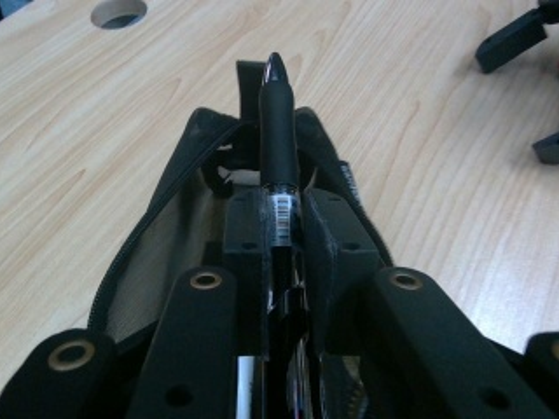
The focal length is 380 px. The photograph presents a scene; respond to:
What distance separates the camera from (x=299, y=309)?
0.09m

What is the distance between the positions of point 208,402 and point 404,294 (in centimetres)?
4.1

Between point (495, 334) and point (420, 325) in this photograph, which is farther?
point (495, 334)

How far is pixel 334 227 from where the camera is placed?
0.09m

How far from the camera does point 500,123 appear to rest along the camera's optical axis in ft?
0.84

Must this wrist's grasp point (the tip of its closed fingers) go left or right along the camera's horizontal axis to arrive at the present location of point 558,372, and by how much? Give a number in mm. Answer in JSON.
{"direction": "right", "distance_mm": 40}

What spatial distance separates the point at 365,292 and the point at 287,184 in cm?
4.9

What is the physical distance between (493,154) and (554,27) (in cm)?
14.9

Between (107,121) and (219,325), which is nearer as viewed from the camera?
(219,325)

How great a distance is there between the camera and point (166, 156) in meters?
0.24

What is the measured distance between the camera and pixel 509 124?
10.02 inches

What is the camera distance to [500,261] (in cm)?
20.4

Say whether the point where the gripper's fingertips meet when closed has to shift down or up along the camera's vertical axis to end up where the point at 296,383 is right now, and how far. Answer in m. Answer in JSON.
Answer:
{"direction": "down", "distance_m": 0.032}

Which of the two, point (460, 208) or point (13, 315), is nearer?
point (13, 315)

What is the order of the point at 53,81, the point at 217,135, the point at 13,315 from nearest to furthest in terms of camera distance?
the point at 217,135
the point at 13,315
the point at 53,81

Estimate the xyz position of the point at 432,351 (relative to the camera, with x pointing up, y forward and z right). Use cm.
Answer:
(-2.1, 5.8, 2.2)

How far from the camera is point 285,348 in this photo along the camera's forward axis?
3.51 inches

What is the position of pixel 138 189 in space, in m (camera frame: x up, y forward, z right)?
(0.012, 0.222, -0.085)

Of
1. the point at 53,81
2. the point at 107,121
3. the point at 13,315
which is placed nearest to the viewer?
the point at 13,315

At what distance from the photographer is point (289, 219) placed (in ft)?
0.35

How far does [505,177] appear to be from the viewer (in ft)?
0.76

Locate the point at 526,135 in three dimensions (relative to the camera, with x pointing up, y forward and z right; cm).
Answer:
(4.7, 25.0, 15.4)

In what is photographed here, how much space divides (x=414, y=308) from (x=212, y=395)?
38 millimetres

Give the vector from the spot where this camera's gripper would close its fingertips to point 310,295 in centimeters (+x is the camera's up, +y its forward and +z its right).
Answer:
(-1.4, -2.0, 0.7)

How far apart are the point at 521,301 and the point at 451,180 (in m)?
0.07

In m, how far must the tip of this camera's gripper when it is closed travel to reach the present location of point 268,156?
0.03

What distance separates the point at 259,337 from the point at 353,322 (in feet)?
0.07
